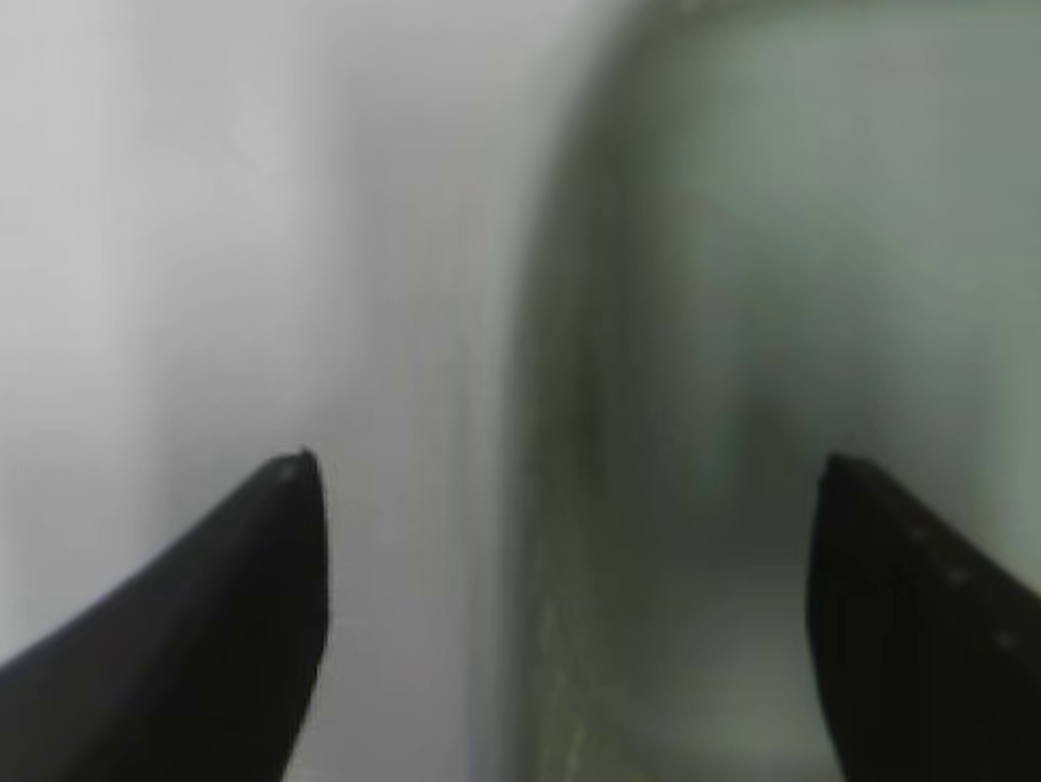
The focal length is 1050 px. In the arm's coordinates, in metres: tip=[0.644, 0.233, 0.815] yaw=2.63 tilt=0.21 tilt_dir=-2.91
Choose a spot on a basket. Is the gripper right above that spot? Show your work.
Basket: at (887, 247)
Going straight down, the gripper lands at: (525, 419)
Offset right in the picture ≈ 0.050 m
Offset up in the picture ≈ 0.027 m
Picture right, in the arm's axes = (cos(yaw), sin(yaw)) = (cos(2.63), sin(2.63)) = (-0.872, 0.490)
Picture up, in the arm's axes = (-sin(yaw), cos(yaw)) = (-0.490, -0.872)
Move = offset right × picture right + offset up × picture up = 0.050 × (-0.872, 0.490) + 0.027 × (-0.490, -0.872) = (-0.057, 0.001) m
Goal = tip + move = (0.644, 0.233) + (-0.057, 0.001) = (0.587, 0.234) m
Distance to move = √((-0.057)² + 0.001²) = 0.057 m
Lined up (within 0.02 m)? 0.057 ≥ 0.02, so no
